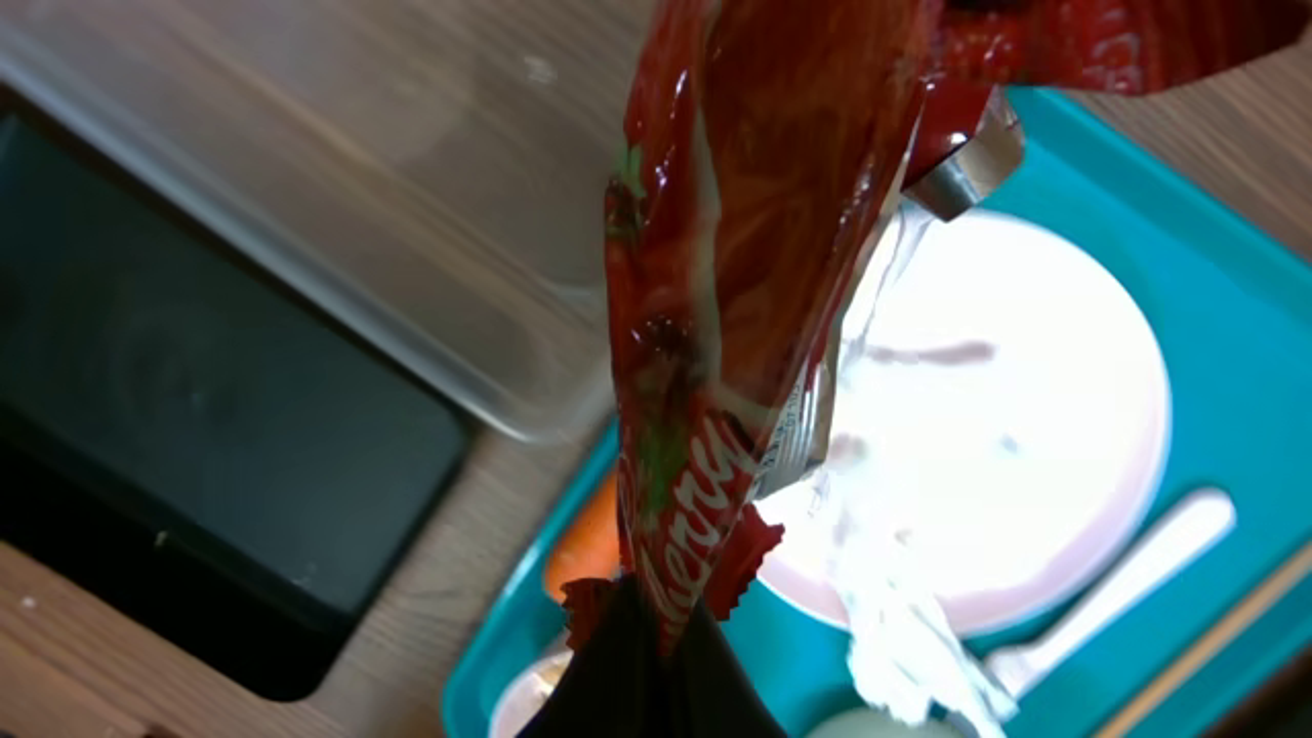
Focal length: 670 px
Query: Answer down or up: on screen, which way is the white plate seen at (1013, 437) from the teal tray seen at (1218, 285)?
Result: down
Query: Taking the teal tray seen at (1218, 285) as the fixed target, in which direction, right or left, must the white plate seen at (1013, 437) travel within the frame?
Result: right
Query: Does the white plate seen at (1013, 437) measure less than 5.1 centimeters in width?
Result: no
